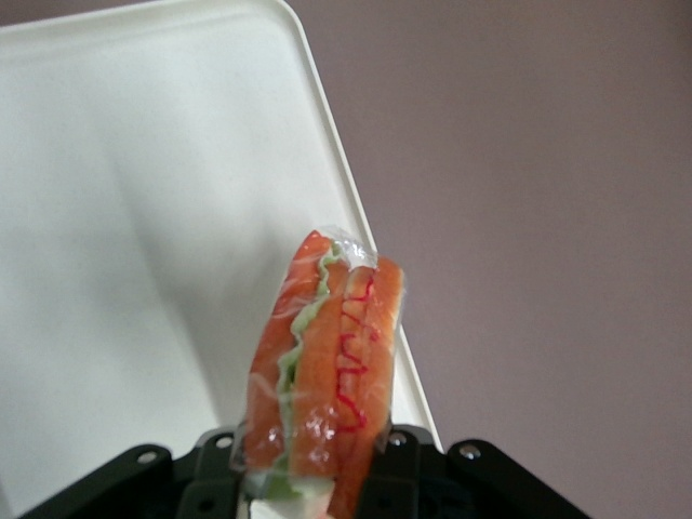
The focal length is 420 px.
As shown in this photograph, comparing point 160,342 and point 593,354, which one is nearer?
point 160,342

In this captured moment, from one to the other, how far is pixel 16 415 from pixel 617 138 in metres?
0.468

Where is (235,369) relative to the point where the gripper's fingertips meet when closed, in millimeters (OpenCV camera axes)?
(-64, 17, 112)

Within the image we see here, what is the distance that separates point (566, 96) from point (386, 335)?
30.4 centimetres

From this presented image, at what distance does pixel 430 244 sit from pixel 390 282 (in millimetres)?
166

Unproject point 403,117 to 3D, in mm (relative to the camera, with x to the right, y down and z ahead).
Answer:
(38, -103, 300)

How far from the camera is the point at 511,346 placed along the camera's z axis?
315 mm

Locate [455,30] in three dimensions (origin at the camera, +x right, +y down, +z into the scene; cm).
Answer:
(7.9, -17.3, 31.1)

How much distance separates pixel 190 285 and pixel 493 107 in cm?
25.4

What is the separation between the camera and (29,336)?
0.790ft

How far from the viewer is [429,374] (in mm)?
299

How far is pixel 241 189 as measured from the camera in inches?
10.67

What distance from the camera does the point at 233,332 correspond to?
0.876 feet

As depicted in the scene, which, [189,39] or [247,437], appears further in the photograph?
[189,39]

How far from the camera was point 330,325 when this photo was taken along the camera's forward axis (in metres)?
0.119

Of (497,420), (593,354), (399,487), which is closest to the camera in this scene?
(399,487)

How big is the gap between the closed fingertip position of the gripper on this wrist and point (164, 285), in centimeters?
15.3

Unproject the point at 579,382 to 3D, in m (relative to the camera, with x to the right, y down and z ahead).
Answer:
(0.181, 0.097, 0.328)

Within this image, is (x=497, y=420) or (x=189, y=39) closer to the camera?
(x=189, y=39)

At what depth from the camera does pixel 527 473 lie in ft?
0.308

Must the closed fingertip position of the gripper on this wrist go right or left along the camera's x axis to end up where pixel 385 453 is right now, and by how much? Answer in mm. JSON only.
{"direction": "right", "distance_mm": 18}

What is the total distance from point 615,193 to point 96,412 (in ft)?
1.343

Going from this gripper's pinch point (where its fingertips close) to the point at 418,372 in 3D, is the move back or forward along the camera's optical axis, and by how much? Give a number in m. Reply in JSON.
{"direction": "forward", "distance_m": 0.142}

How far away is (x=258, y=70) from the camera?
10.87 inches

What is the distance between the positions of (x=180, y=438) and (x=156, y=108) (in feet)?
0.680

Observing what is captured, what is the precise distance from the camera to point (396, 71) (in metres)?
0.300

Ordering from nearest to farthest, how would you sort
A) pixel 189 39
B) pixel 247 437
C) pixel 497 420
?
pixel 247 437 < pixel 189 39 < pixel 497 420
